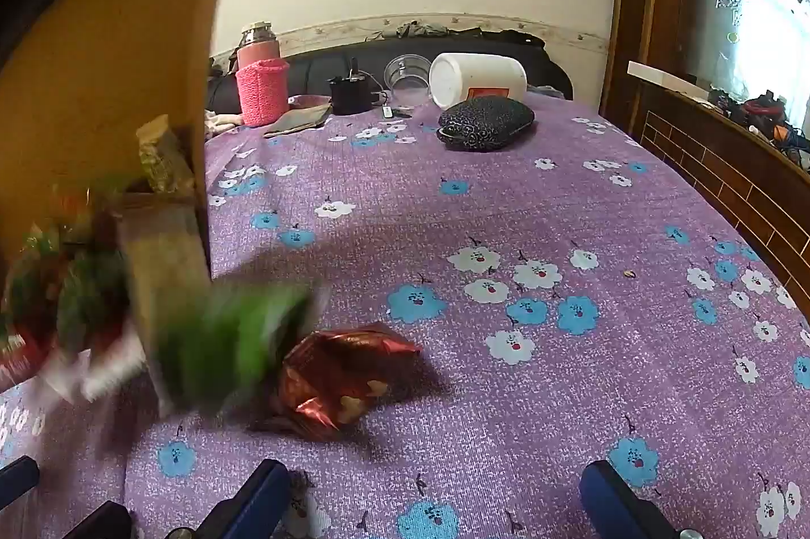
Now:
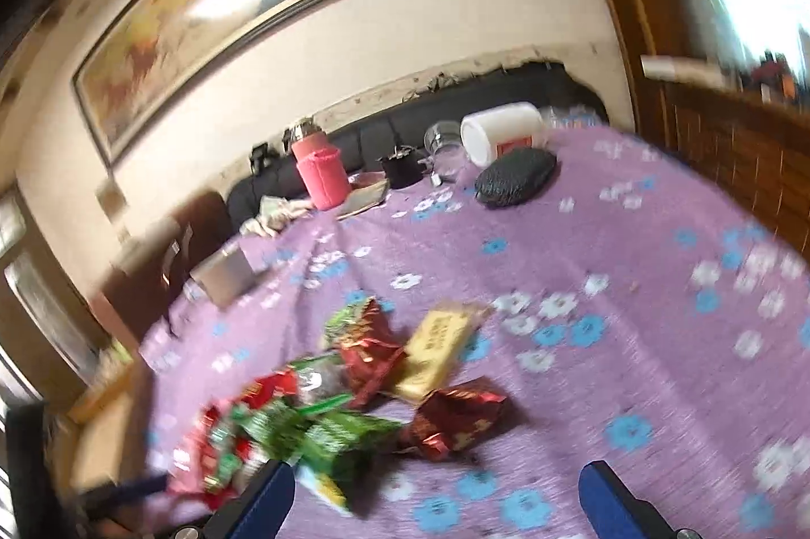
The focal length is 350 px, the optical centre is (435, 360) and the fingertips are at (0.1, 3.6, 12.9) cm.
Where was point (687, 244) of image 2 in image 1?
[682, 243]
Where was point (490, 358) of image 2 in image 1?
[446, 326]
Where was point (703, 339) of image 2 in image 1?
[702, 353]
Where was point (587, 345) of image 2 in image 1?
[579, 332]
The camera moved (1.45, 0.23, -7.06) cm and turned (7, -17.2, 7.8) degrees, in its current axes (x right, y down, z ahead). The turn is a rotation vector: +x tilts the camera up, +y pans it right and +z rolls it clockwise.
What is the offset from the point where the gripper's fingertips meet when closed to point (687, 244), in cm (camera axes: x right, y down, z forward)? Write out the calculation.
In image 1: (682, 243)
Lens distortion: noticeable, but triangulation still works here
Without the rotation = (682, 243) rotated by (-7, 17.2, -7.8) degrees = (846, 212)
Parallax in x = 846 - 687 = 159 px
Pixels from centre = 846 - 435 = 411 px
Depth = (focal length * move right - pixels from centre * move ahead) / parallax = (350 * 1.45 - 411 * (-7.06)) / 159 = (507.5 - (-2901.66)) / 159 = 3409.16 / 159 = 21.4 cm
Right of the camera ~ 20.1 cm
Down from the camera ~ -9.3 cm
Offset = (right, down, depth) - fingertips = (20.1, -9.3, 21.4) - (0.1, 3.6, 12.9) = (20.0, -12.9, 8.5) cm
Is that point where the fingertips would close? no
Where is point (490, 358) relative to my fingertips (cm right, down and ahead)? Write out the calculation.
In image 1: (446, 326)
Lens distortion: small
Without the rotation = (446, 326) rotated by (-7, 17.2, -7.8) degrees = (553, 360)
Parallax in x = 553 - 490 = 63 px
Pixels from centre = 553 - 435 = 118 px
Depth = (focal length * move right - pixels from centre * move ahead) / parallax = (350 * 1.45 - 118 * (-7.06)) / 63 = (507.5 - (-833.08)) / 63 = 1340.58 / 63 = 21.3 cm
Right of the camera = (x - centre x) * depth / focal length = (490 - 435) * 21.3 / 350 = 3.3 cm
Down from the camera = (y - centre y) * depth / focal length = (358 - 360) * 21.3 / 350 = -0.1 cm
Offset = (right, down, depth) - fingertips = (3.3, -0.1, 21.3) - (0.1, 3.6, 12.9) = (3.2, -3.7, 8.4) cm
Is that point where the fingertips would close? no
